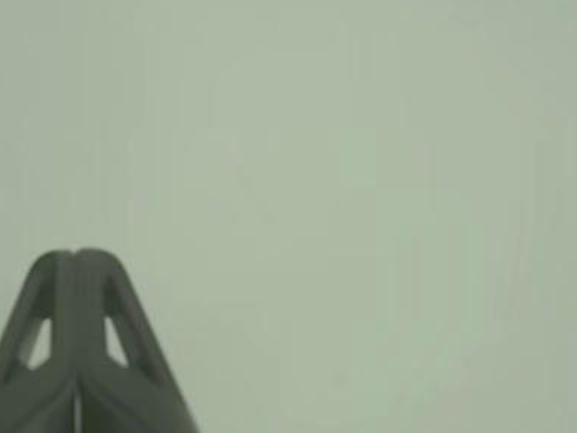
point column 234, row 72 z-depth: 56.4 centimetres
which nearer point column 450, row 119 or point column 53, row 6: point column 53, row 6
point column 468, row 258 camera distance: 67.2 centimetres
point column 387, row 143 distance to camera: 60.4 centimetres
camera-to-point column 346, row 271 distance: 65.9 centimetres
point column 573, row 159 depth (from camera): 63.0 centimetres
real distance point column 387, row 143 to point column 346, row 271: 12.0 centimetres
